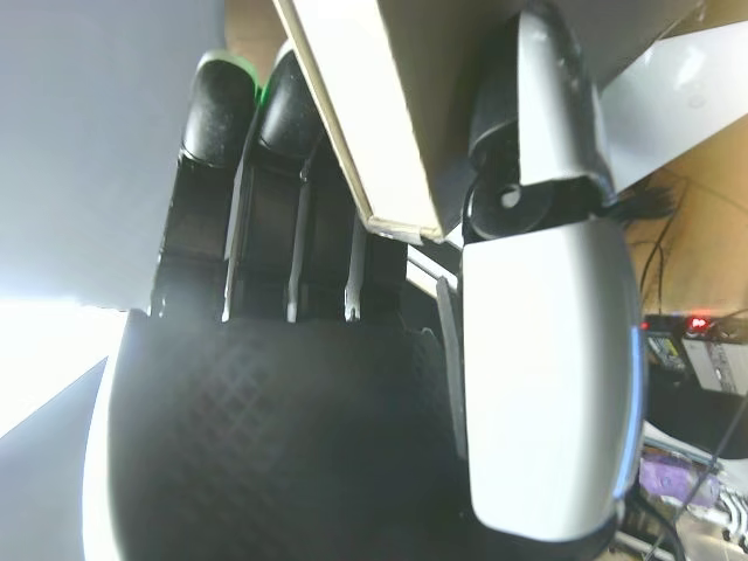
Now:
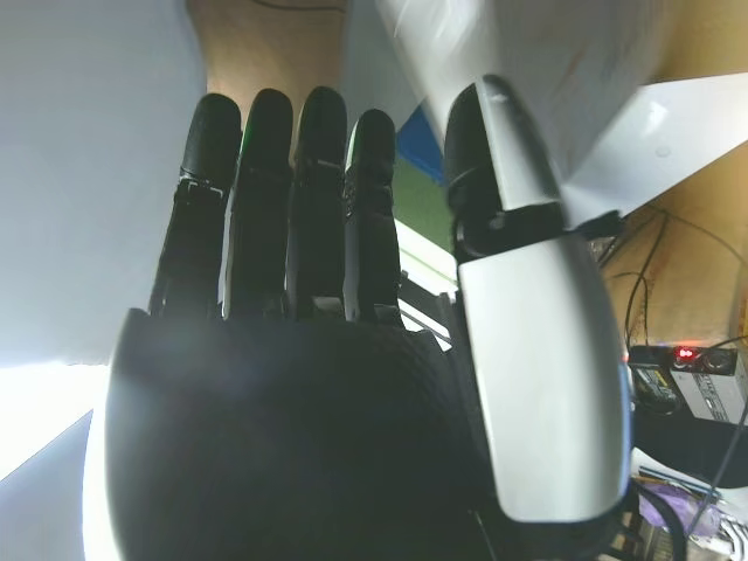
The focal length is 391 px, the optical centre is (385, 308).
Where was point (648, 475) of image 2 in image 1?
[651, 445]
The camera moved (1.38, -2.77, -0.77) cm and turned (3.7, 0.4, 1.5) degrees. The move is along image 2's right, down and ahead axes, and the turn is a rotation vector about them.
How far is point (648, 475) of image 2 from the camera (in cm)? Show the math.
Match in image 1: (651, 445)
Lens distortion: small
Corrected for the turn = (651, 445) rotated by (-3.7, -0.4, -1.5) degrees = (657, 466)
Shift in x = 657 - 648 = 9 px, too small to triangulate
Estimated depth: about 97.2 cm
